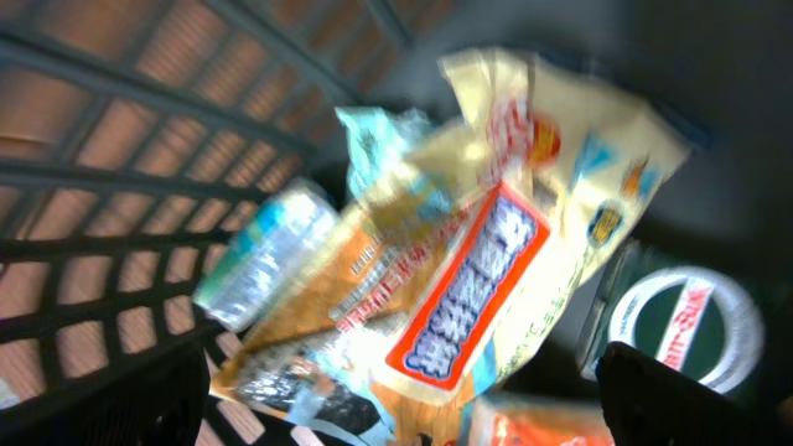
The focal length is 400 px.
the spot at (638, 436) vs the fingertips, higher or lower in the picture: lower
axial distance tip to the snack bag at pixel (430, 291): 7 cm
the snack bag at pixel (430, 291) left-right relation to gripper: right
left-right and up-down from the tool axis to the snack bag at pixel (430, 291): 1 cm to the right / 3 cm down
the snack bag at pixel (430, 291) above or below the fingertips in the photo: above
